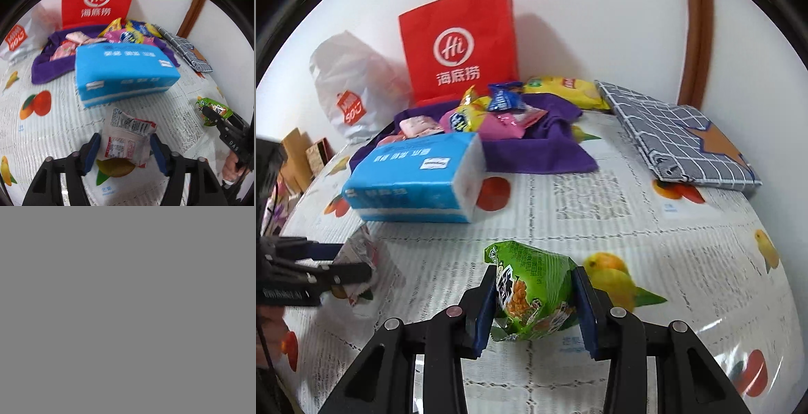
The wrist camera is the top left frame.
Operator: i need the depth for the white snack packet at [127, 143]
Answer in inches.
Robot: 4.1 in
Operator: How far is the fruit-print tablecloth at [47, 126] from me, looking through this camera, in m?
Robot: 0.110 m
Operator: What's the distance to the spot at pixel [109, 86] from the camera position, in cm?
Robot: 10.8 cm
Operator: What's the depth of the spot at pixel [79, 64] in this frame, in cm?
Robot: 9.6 cm
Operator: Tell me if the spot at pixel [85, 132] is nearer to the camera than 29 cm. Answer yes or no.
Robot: Yes
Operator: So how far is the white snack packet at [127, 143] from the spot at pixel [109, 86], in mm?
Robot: 66 mm
